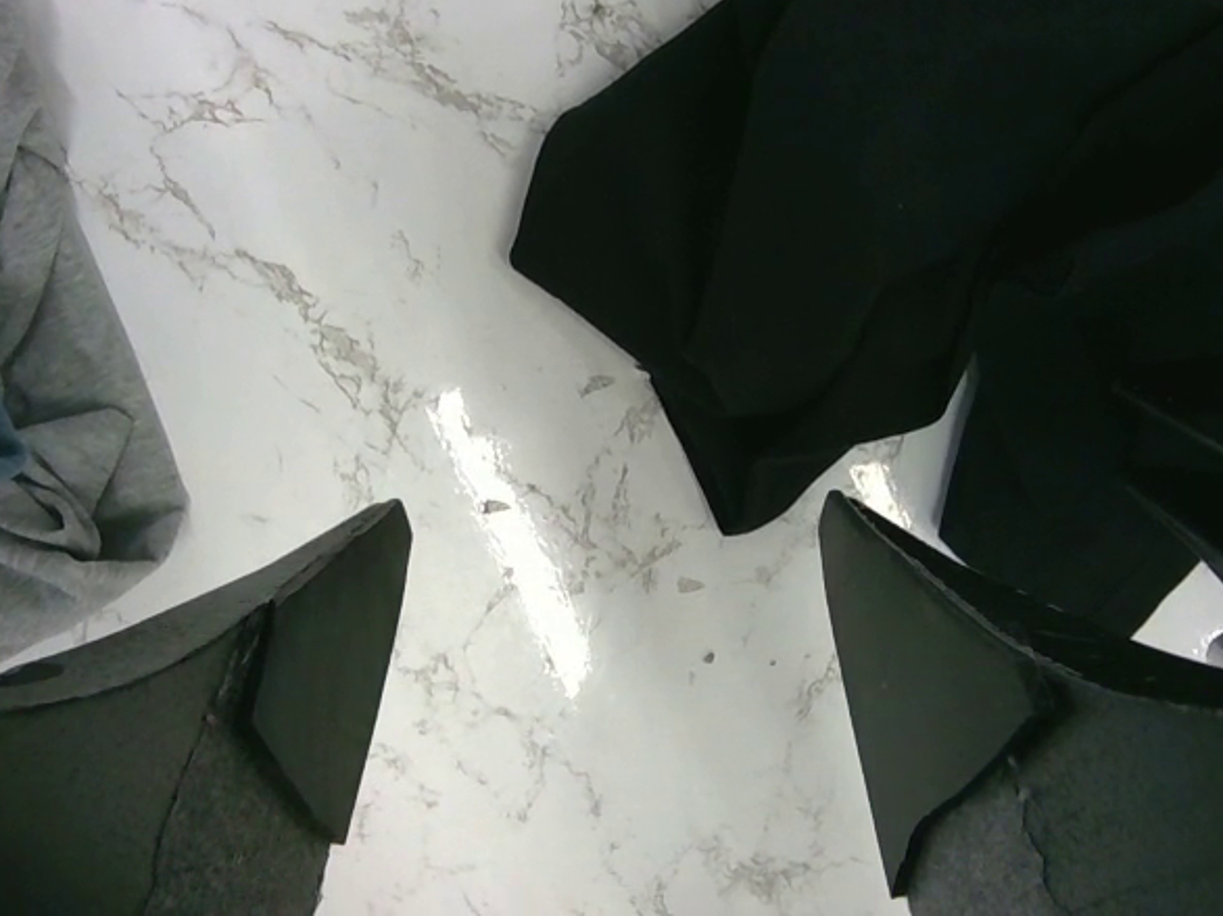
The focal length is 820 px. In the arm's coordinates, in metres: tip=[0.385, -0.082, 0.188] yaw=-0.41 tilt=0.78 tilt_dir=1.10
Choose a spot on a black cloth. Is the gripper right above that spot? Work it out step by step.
Black cloth: pixel (929, 113)
Where the gripper would land: (591, 420)
Gap right in the image: about 0.108 m
Gap up in the image: about 0.103 m
Image right, in the arm's axes = (cos(yaw), sin(yaw)) = (cos(-0.41), sin(-0.41)) = (0.917, -0.399)
Image up, in the arm's axes = (-sin(yaw), cos(yaw)) = (0.399, 0.917)
Move = gap right * image right + gap up * image up = 0.108 * (0.917, -0.399) + 0.103 * (0.399, 0.917) = (0.140, 0.051) m
Goal = tip + move = (0.385, -0.082) + (0.140, 0.051) = (0.525, -0.031) m
Length of the move = sqrt(0.140^2 + 0.051^2) = 0.149 m
Lined up (within 0.02 m)? 0.149 >= 0.02, so no
